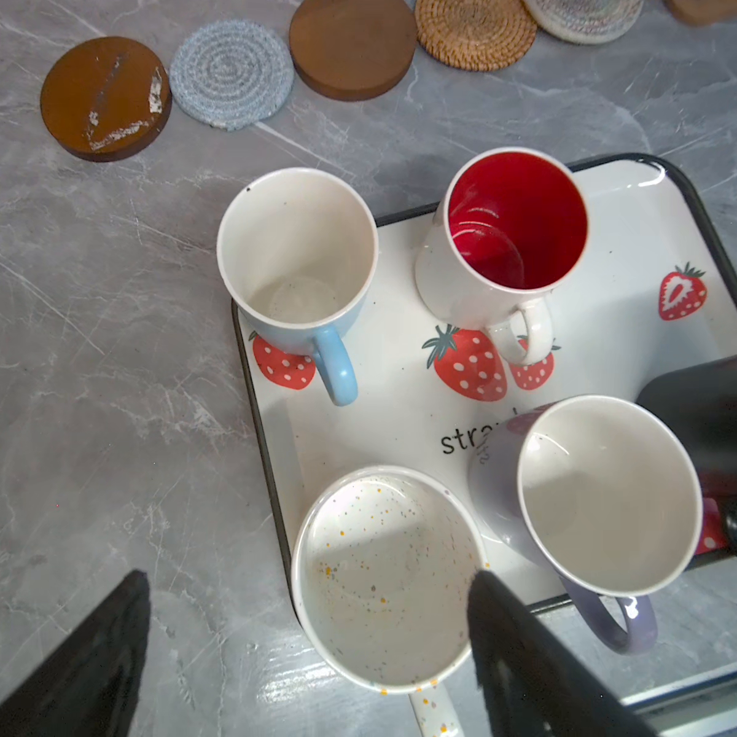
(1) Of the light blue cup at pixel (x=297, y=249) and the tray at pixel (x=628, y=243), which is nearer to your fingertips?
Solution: light blue cup
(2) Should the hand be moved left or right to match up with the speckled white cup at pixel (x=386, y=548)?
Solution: right
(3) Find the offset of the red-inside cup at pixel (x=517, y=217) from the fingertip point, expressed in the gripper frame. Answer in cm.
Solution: 14.4 to the right, then 4.4 up, then 22.9 forward
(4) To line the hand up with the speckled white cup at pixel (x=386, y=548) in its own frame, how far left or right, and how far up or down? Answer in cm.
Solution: 5.1 to the right, then 13.4 down
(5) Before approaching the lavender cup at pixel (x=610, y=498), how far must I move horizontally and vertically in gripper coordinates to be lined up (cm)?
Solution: 18.0 to the right, then 9.1 down
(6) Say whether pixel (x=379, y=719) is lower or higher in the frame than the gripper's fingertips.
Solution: Lower
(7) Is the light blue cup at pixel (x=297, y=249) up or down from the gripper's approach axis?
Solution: up
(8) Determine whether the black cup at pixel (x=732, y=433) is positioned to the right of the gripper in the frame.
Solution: Yes
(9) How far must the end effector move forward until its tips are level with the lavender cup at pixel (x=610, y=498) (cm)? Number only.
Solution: 12.2
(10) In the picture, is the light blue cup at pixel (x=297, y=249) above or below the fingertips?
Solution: Above
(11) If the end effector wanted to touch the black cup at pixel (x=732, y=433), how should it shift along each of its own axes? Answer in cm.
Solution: 22.6 to the right, then 4.3 down, then 11.6 forward
